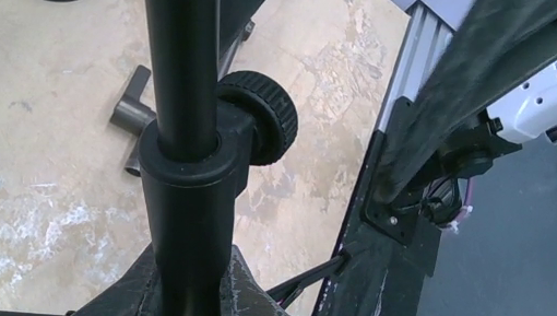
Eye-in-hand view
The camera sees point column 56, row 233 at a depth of 365 mm.
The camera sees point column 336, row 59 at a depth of 625 mm.
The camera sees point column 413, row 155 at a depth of 105 mm.
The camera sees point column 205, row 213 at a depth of 86 mm.
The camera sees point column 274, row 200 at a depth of 491 mm.
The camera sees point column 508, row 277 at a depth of 627 mm.
